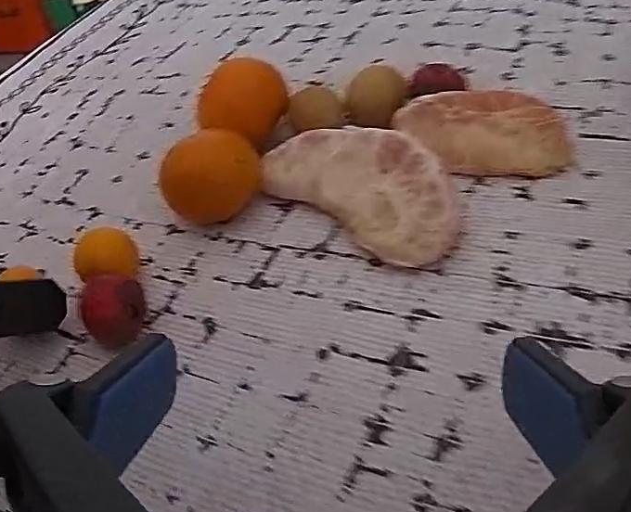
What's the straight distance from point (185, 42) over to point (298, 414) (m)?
0.281 m

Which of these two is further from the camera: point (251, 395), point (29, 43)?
point (29, 43)

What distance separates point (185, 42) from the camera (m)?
0.405 m

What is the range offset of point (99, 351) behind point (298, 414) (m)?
0.033 m

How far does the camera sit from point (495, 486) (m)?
0.168 m

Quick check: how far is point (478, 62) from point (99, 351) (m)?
0.211 m

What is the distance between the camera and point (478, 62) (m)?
0.310 m

